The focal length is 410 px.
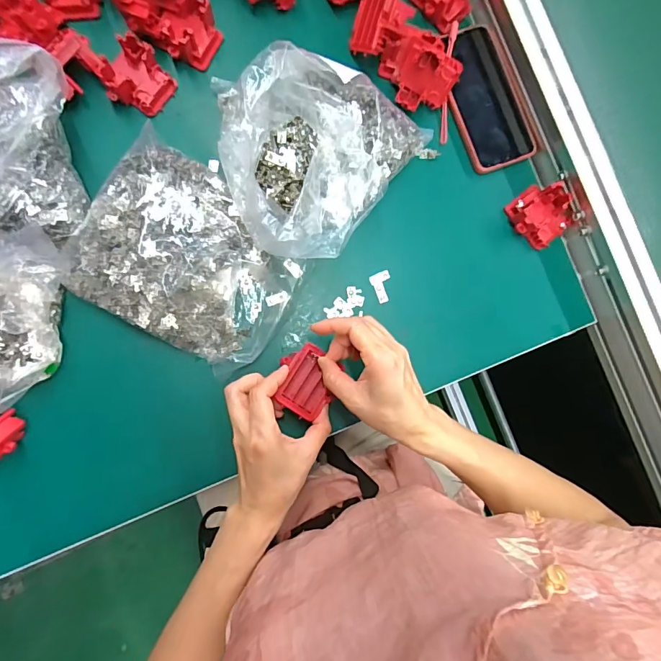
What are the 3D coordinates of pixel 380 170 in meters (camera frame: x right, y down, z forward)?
(0.052, -0.167, 0.424)

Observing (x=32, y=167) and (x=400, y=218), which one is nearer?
(x=32, y=167)

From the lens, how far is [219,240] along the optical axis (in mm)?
417

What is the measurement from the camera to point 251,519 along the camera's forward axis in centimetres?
36.7

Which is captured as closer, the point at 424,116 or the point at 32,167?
the point at 32,167

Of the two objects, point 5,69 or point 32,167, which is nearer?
point 5,69

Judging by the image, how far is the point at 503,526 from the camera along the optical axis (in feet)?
0.96

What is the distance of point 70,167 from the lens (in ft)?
1.29

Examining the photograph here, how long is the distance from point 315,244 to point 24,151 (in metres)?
0.27

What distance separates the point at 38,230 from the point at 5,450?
0.21 meters

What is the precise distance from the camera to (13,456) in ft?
1.31

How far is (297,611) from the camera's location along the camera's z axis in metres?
0.26

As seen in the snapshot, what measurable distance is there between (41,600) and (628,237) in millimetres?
1474

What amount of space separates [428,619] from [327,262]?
0.33 m

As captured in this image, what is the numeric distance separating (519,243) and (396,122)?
0.20 meters

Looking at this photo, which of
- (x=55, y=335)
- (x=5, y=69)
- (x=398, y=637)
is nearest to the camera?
(x=398, y=637)

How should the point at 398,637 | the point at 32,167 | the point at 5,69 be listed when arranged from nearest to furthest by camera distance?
the point at 398,637, the point at 5,69, the point at 32,167

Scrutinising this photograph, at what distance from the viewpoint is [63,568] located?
1073 millimetres

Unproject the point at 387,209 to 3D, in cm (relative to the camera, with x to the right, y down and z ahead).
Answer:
(6.5, -13.9, 46.9)

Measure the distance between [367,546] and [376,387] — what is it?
0.403 feet

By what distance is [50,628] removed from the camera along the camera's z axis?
41.52 inches

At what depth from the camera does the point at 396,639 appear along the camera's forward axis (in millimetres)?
222

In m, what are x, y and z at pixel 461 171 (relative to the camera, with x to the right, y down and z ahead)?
(0.153, -0.187, 0.476)
